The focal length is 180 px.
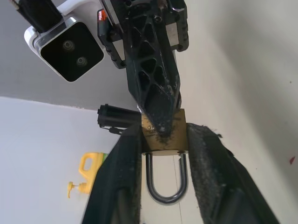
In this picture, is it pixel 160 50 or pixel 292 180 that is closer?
pixel 160 50

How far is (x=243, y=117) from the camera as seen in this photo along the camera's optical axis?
0.618 ft

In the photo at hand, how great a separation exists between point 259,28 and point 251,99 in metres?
0.072

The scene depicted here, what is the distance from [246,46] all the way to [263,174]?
133 millimetres

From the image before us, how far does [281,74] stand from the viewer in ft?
0.493

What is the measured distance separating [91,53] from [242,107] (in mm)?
158

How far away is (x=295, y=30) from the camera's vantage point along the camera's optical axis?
0.467 feet

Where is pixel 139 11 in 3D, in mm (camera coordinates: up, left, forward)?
(63, 6, 114)

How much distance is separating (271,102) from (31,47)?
19.8 cm

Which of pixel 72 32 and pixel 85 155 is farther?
pixel 85 155

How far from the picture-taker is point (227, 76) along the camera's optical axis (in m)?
0.225

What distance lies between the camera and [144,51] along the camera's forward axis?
0.345 feet

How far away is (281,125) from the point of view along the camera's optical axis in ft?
0.473

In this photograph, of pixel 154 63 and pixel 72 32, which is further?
pixel 72 32

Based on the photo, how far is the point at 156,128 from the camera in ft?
0.299

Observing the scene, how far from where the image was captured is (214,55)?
262 millimetres

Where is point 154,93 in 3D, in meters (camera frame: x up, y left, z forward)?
(0.010, -0.003, 0.097)
